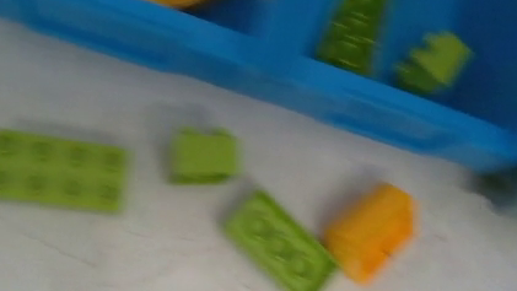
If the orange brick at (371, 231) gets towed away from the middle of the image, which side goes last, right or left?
left
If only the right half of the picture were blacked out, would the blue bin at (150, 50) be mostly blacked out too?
no
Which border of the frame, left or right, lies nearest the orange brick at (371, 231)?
right
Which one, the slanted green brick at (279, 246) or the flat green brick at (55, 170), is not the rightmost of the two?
the flat green brick
